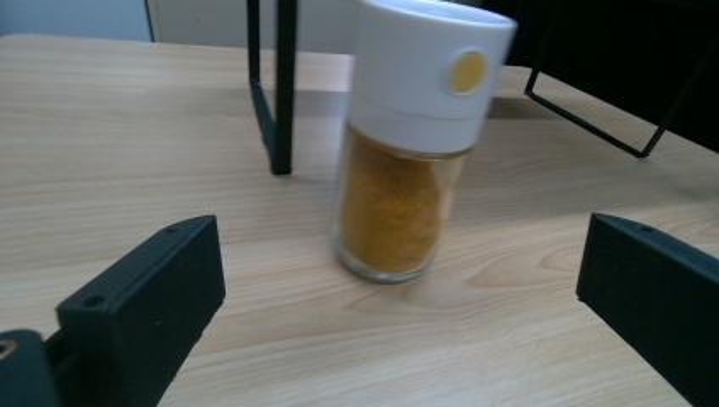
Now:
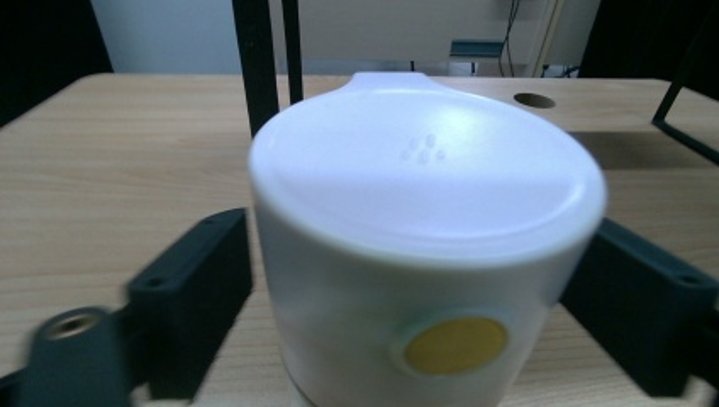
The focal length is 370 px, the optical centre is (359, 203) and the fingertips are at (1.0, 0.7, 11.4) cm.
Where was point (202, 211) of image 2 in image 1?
[197, 140]
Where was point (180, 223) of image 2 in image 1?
[180, 147]
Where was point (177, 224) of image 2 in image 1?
[177, 148]
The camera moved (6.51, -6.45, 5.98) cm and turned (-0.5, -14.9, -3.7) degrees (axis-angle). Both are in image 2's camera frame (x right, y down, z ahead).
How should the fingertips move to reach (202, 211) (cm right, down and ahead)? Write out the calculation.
In image 1: (197, 140)
Lens distortion: small
Corrected for the turn = (197, 140) rotated by (0.5, 14.9, 3.7) degrees = (306, 135)
Disparity in x = 306 - 202 = 104 px
Pixels from centre = 306 - 359 = -53 px
Depth = (focal length * move right - pixels from centre * move ahead) / disparity = (370 * 6.51 - (-53) * 5.98) / 104 = (2408.7 - (-316.94)) / 104 = 2725.64 / 104 = 26.2 cm
Right of the camera = (x - centre x) * depth / focal length = (202 - 359) * 26.2 / 370 = -11.1 cm
Down from the camera = (y - centre y) * depth / focal length = (211 - 203) * 26.2 / 370 = 0.6 cm
Offset = (right, down, depth) - fingertips = (-11.1, 0.6, 26.2) - (1.0, 0.7, 11.4) = (-12.1, -0.1, 14.8) cm
Would the fingertips close on that exact spot? no
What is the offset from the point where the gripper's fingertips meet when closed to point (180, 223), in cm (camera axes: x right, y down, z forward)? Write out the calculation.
In image 1: (180, 147)
Lens distortion: small
Corrected for the turn = (180, 147) rotated by (0.5, 14.9, 3.7) degrees = (291, 141)
Disparity in x = 291 - 180 = 111 px
Pixels from centre = 291 - 359 = -68 px
Depth = (focal length * move right - pixels from centre * move ahead) / disparity = (370 * 6.51 - (-68) * 5.98) / 111 = (2408.7 - (-406.64)) / 111 = 2815.34 / 111 = 25.4 cm
Right of the camera = (x - centre x) * depth / focal length = (180 - 359) * 25.4 / 370 = -12.3 cm
Down from the camera = (y - centre y) * depth / focal length = (223 - 203) * 25.4 / 370 = 1.4 cm
Offset = (right, down, depth) - fingertips = (-12.3, 1.4, 25.4) - (1.0, 0.7, 11.4) = (-13.3, 0.7, 14.0) cm
Would the fingertips close on that exact spot? no
